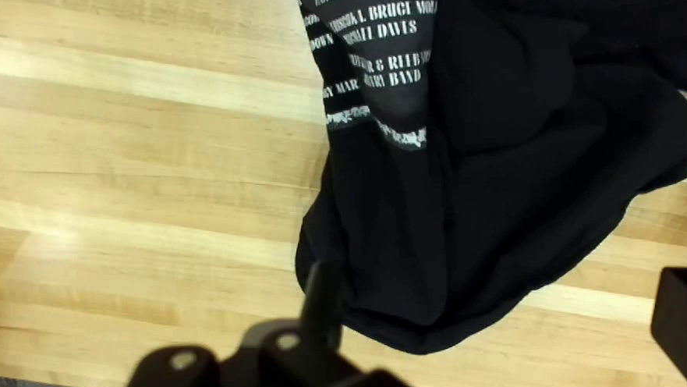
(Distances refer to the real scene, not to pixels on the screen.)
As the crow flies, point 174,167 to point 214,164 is 3 cm.
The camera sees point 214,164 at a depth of 45 cm.
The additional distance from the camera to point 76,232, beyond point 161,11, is 8 cm.
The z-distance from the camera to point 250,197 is 45 cm.
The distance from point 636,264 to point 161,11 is 40 cm.
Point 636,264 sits 43 cm from the camera.
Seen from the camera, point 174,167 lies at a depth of 45 cm.
